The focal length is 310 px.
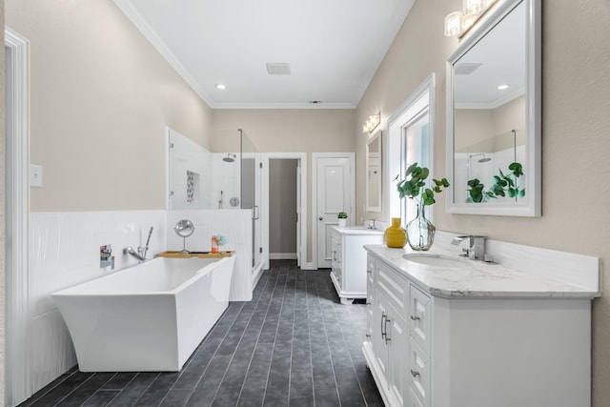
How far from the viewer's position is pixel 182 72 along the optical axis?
3.94 m

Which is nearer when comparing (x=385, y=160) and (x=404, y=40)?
(x=404, y=40)

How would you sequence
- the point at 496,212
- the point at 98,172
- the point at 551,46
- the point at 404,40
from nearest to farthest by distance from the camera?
1. the point at 551,46
2. the point at 496,212
3. the point at 98,172
4. the point at 404,40

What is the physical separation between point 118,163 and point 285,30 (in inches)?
78.2

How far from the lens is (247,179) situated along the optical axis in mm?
4625

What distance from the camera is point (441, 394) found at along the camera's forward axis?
3.29ft

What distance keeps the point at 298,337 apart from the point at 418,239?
131 centimetres

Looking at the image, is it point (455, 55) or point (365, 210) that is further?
point (365, 210)

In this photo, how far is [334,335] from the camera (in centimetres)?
261

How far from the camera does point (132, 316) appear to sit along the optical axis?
193cm

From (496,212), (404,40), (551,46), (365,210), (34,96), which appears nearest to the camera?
(551,46)

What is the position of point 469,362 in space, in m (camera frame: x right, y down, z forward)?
(0.52, 0.50, 0.99)

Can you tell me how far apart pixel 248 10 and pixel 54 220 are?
2257 mm

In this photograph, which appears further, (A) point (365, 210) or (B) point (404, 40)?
(A) point (365, 210)

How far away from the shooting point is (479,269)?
1335 mm

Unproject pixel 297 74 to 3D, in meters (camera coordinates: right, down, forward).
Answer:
(-0.09, -1.67, 4.08)

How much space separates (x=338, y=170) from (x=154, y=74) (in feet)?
10.0

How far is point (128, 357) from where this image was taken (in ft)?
6.63

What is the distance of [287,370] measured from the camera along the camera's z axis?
6.79 ft

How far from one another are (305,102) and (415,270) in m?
4.32

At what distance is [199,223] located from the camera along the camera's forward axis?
3.70m

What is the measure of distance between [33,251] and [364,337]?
235 cm

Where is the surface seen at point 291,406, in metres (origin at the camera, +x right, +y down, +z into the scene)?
(-0.08, 1.10, 1.70)
